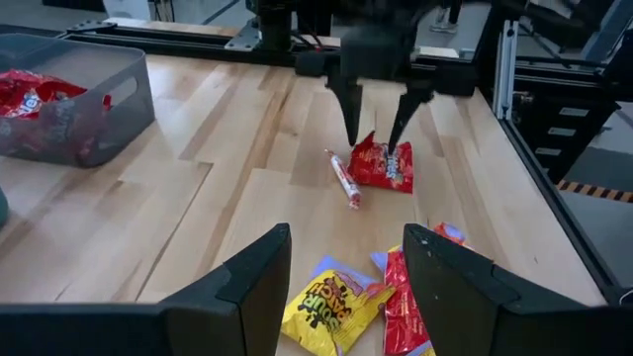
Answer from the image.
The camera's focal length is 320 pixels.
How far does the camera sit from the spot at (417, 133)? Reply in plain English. Looking through the camera, the spot at (417, 133) is about 16.6 in away.
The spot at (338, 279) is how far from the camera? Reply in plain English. The camera sees the spot at (338, 279) at a depth of 9.1 in.
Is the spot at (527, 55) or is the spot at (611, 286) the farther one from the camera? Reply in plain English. When the spot at (527, 55) and the spot at (611, 286) are compared by camera distance, the farther is the spot at (527, 55).
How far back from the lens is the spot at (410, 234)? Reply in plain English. Looking through the camera, the spot at (410, 234) is about 3.9 in away.
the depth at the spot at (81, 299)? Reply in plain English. The z-distance from the camera to the spot at (81, 299) is 9.1 in.
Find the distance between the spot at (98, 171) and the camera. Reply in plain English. The spot at (98, 171) appears at a camera distance of 13.1 in.
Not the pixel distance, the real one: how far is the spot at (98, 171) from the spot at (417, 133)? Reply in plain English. Measured point to point, the spot at (98, 171) and the spot at (417, 133) are 14.8 in apart.
